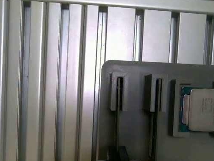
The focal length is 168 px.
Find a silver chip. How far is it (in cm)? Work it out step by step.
Pixel: (205, 109)
Endpoints: (207, 131), (209, 89)
Span in the image = √((209 - 207)² + (131 - 89)²) = 42 px
Real span ≈ 4.2 cm
Depth = focal length · real span / span in the image = 168 · 4.2 / 42 = 16.8 cm
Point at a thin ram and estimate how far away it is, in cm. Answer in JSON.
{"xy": [116, 128], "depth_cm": 16.8}
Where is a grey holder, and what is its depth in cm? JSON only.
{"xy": [136, 136], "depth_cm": 17.5}
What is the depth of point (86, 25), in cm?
17.9
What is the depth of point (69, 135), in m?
0.182
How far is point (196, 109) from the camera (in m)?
0.164
